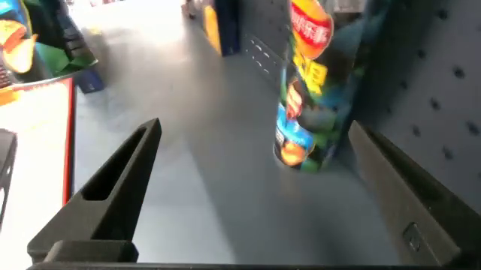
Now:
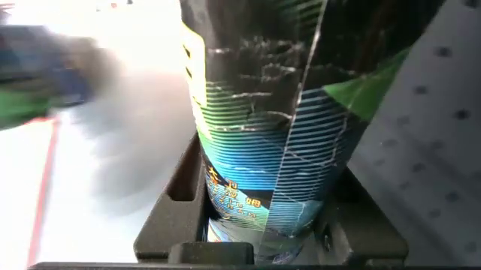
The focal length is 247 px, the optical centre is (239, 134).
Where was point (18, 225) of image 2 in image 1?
[56, 180]
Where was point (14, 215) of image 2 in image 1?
[52, 173]
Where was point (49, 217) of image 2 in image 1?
[80, 174]
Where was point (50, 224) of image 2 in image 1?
[82, 179]
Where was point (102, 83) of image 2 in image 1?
[112, 73]
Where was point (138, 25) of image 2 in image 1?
[139, 23]
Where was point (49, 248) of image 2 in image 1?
hidden
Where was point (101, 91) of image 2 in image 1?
[112, 80]
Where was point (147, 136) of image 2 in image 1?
[154, 115]
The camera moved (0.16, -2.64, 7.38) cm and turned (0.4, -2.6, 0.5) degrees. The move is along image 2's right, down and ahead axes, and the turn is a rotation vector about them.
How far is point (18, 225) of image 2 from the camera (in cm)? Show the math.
Match in image 1: (56, 180)
Lens distortion: small
Without the rotation = (56, 180) rotated by (-0.4, 2.6, -0.5) degrees = (73, 182)
Shift in x = 73 − 18 = 55 px
Pixels from centre = 73 − 239 = -166 px
Depth = (focal length × move right − pixels from centre × move ahead) / shift = (247 × 0.16 − (-166) × 7.38) / 55 = (39.52 − (-1225.08)) / 55 = 1264.6 / 55 = 23.0 cm
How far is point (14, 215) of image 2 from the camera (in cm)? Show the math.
Match in image 1: (52, 173)
Lens distortion: small
Without the rotation = (52, 173) rotated by (-0.4, 2.6, -0.5) degrees = (69, 175)
Shift in x = 69 − 14 = 55 px
Pixels from centre = 69 − 239 = -170 px
Depth = (focal length × move right − pixels from centre × move ahead) / shift = (247 × 0.16 − (-170) × 7.38) / 55 = (39.52 − (-1254.6)) / 55 = 1294.12 / 55 = 23.5 cm
